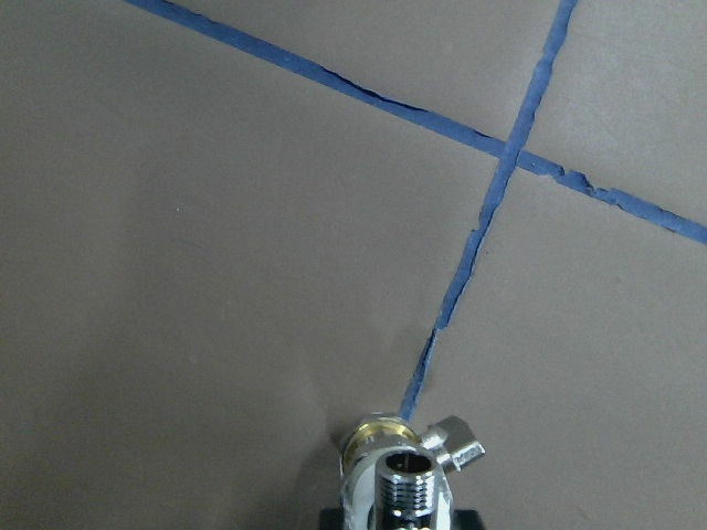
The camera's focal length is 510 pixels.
Input: Can you tell how far the chrome threaded pipe is from the camera? No need to be exact. Say it as you would aloud. If something is missing from the image, reply N/A.
Output: seventeen centimetres
Input: Can you tell how far pixel (380, 197) is from the camera? No need to be exact. Say it as you would aloud.
Output: twenty-eight centimetres
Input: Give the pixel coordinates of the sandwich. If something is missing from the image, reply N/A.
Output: N/A
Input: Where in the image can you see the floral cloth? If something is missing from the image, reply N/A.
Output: N/A
